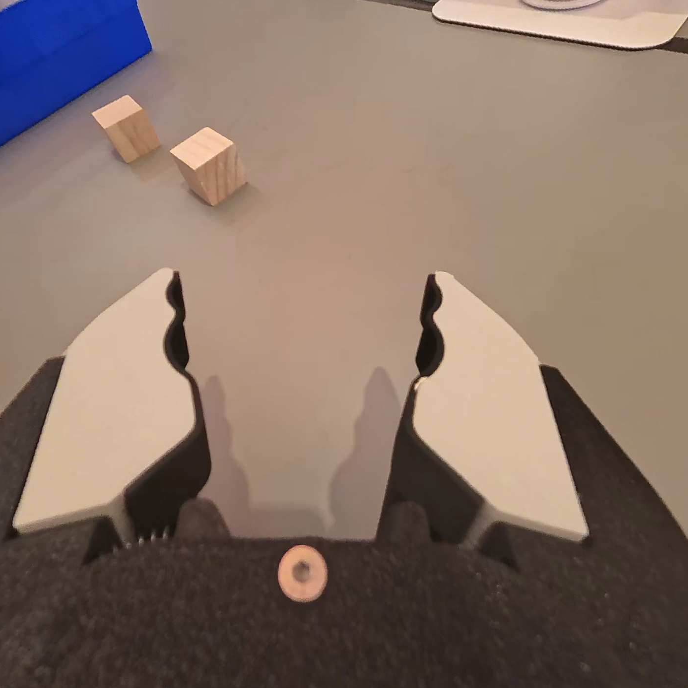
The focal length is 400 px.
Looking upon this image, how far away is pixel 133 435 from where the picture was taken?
0.069 meters

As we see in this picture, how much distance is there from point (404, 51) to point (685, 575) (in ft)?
1.524

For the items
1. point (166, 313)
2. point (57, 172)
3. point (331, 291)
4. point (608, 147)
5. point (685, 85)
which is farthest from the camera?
point (57, 172)

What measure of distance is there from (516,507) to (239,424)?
18.0 cm

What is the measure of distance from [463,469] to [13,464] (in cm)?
7.4

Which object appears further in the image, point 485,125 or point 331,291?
point 485,125

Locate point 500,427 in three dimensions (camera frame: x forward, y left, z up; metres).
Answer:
(0.079, -0.028, -0.014)

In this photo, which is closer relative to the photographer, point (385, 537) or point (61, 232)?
point (385, 537)

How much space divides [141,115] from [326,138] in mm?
172

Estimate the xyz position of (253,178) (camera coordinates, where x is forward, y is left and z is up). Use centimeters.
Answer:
(31.9, 7.8, 14.4)

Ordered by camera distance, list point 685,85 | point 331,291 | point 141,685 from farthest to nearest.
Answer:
point 685,85 > point 331,291 > point 141,685

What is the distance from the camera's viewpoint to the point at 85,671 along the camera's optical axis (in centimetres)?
4.3

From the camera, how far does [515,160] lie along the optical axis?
297 mm

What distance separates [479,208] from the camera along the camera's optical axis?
279mm

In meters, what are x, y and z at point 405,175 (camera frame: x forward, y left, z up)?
(0.302, -0.046, 0.134)

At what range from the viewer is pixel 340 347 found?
241 mm

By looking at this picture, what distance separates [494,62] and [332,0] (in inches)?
10.07

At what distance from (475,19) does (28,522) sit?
527 mm

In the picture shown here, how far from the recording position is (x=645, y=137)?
294mm

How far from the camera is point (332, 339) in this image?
0.799 feet

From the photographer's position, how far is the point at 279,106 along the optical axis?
36.5cm

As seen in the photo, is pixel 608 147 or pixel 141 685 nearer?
pixel 141 685

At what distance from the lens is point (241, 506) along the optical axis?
0.206 m
